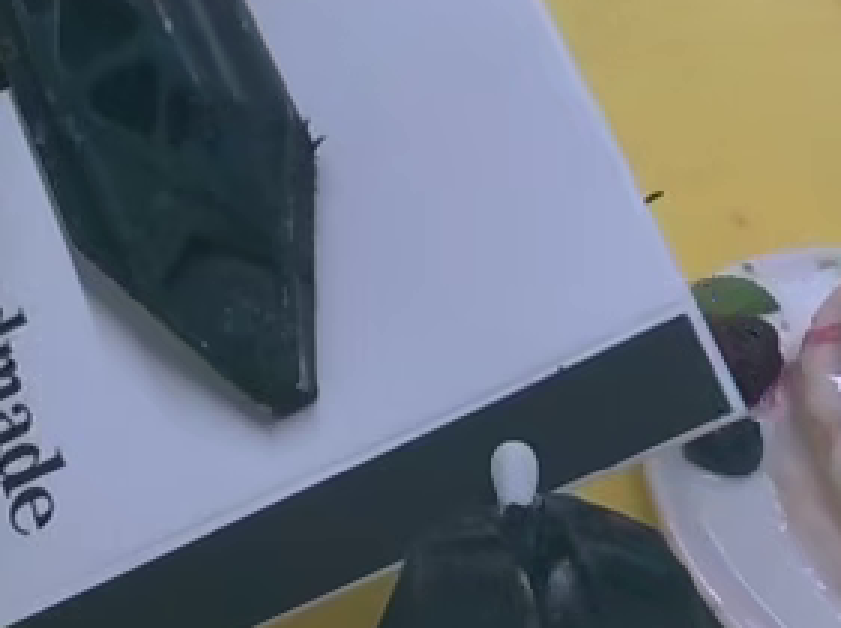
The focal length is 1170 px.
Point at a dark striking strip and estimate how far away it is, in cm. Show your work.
Position in the image: (594, 414)
Opposite edges: (330, 480), (373, 572)
Size in the image = √((373 − 330)² + (572 − 480)²) = 102 px
Actual size ≈ 1.1 cm
Distance from the camera = focal length × actual size ÷ size in the image = 1170 × 1.1 ÷ 102 = 12.6 cm
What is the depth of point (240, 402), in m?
0.13
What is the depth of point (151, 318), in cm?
13.1
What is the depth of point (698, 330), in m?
0.12
